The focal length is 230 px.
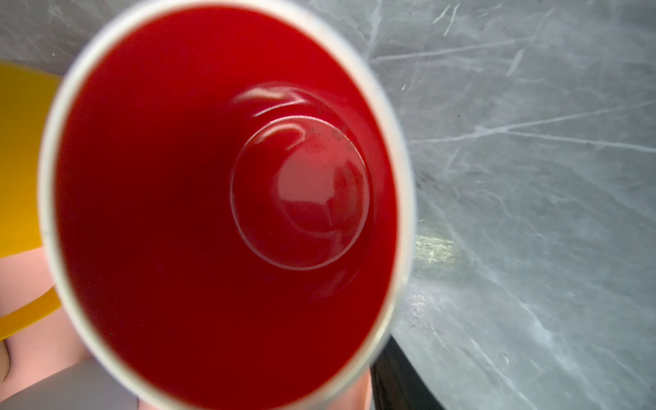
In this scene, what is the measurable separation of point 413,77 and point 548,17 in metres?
0.059

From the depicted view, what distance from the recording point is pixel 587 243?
0.365 ft

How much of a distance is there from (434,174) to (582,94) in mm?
69

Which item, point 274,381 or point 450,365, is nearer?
point 274,381

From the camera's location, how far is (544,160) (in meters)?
0.109

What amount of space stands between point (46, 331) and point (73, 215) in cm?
21.6

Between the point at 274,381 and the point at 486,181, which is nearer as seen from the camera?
the point at 274,381

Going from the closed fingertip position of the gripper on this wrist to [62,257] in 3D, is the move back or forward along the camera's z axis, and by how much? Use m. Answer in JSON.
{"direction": "back", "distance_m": 0.038}

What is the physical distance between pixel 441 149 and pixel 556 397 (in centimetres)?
14.1

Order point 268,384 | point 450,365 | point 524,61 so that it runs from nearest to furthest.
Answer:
point 268,384 → point 524,61 → point 450,365

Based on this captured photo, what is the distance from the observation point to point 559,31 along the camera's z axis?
3.98 inches

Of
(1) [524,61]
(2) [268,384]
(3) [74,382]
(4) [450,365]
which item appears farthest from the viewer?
(3) [74,382]

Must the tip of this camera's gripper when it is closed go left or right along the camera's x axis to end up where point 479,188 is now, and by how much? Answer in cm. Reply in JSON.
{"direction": "right", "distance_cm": 8.1}

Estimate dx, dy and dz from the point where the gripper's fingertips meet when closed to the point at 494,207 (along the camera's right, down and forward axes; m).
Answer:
(0.089, -0.046, 0.022)

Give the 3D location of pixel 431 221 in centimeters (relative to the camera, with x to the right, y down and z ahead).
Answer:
(5.9, 1.1, 12.2)

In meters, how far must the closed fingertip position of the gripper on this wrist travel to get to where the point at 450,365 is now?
0.093

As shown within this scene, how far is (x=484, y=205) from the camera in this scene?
0.382 feet

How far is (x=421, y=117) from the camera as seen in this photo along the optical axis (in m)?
0.116

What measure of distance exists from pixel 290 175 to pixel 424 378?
0.136 m

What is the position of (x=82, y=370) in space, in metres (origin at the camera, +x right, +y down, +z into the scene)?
(-0.166, 0.113, 0.161)

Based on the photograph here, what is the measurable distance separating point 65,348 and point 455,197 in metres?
0.298

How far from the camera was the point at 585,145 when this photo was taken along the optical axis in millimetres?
106

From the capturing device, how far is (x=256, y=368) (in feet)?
0.220

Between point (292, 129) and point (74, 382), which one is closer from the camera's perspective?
point (292, 129)

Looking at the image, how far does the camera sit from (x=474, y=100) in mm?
111

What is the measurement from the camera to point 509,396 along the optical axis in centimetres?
12.9

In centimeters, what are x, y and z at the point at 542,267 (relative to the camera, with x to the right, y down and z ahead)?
(11.2, 3.2, 11.6)
